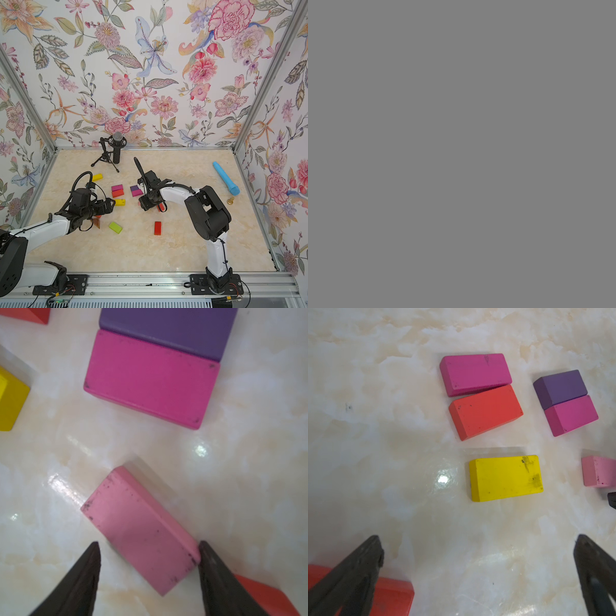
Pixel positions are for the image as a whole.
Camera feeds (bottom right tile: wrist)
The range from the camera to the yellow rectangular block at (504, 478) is 6.1 inches.
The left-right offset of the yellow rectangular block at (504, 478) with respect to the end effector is 0.8 inches right.
